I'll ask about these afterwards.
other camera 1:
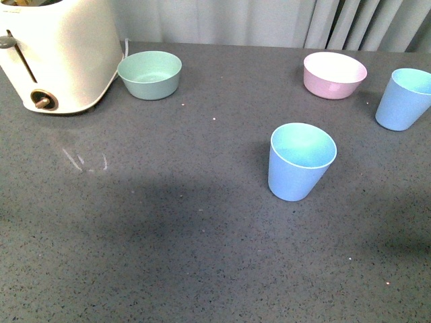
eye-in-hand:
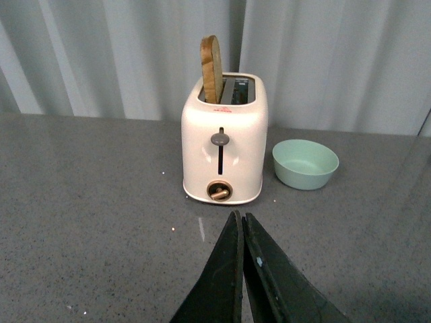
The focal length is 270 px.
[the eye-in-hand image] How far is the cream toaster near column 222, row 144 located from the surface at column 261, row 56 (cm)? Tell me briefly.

Approximately 35.7 cm.

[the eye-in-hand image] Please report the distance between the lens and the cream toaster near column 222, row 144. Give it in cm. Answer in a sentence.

It's about 33.6 cm away.

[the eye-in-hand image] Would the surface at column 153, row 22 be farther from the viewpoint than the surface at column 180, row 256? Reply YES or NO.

YES

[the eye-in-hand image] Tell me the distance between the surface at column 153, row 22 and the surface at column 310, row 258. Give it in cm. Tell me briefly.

Somewhere around 57.0 cm.

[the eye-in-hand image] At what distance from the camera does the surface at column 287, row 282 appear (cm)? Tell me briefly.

Roughly 6.5 cm from the viewpoint.

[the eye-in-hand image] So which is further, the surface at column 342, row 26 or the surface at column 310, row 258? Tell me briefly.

The surface at column 342, row 26, I'd say.

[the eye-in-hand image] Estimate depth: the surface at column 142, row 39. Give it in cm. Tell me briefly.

Approximately 60.6 cm.

